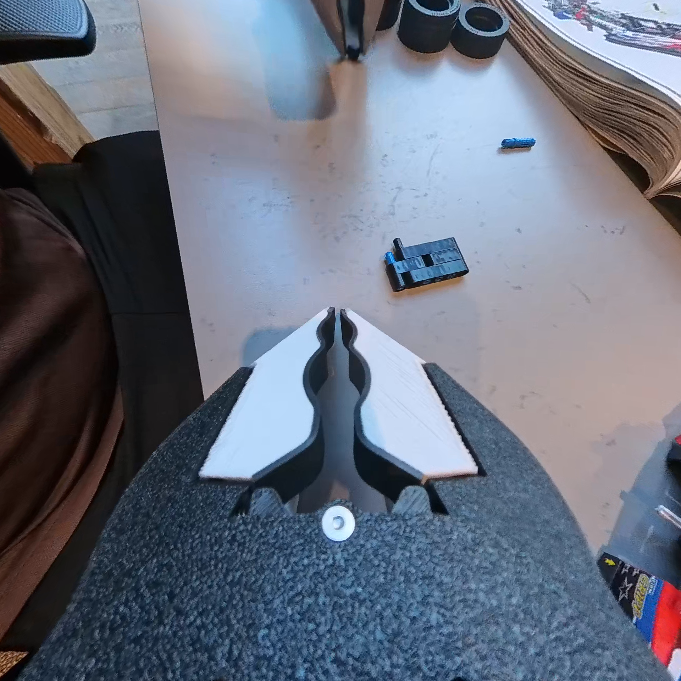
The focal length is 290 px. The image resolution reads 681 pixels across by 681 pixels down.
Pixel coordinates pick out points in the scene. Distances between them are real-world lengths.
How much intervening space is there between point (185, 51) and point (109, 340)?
228mm

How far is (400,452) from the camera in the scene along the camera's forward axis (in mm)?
68

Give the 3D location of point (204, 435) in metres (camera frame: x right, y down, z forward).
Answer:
(-0.035, 0.024, 0.072)

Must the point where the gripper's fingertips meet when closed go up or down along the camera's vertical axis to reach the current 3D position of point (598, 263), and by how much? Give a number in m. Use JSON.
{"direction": "up", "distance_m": 0.036}

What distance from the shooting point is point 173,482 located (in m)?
0.062

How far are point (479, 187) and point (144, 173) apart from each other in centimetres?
31.1

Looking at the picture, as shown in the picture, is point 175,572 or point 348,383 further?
point 348,383

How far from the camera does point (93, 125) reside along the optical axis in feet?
3.385

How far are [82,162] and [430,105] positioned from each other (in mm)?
338

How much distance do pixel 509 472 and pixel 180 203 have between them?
21.4 cm

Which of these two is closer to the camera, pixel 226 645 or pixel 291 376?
pixel 226 645

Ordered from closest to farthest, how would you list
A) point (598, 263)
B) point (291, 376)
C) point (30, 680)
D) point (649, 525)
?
point (30, 680) < point (291, 376) < point (649, 525) < point (598, 263)

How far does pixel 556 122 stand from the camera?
0.219 m

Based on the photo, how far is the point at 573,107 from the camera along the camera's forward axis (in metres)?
0.221

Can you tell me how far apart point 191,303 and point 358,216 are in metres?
0.115

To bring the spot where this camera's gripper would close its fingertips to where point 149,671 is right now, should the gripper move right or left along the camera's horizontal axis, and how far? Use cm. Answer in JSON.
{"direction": "left", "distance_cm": 2.4}

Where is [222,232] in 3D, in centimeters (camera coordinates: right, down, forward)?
(-7.3, -6.6, 17.5)

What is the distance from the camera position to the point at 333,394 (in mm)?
151

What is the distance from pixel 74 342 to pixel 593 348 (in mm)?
331

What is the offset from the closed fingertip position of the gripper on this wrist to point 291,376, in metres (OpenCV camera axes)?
(-0.015, 0.025, -0.061)

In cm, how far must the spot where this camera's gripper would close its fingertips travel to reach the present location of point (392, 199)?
9.4

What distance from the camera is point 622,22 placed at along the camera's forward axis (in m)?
0.235

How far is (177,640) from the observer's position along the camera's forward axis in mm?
39

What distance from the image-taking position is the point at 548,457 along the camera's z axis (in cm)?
14.9

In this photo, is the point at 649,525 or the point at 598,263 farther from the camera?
the point at 598,263

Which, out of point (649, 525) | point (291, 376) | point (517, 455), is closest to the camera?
point (517, 455)

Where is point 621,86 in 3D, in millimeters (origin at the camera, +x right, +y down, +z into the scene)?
(190, -172, 194)
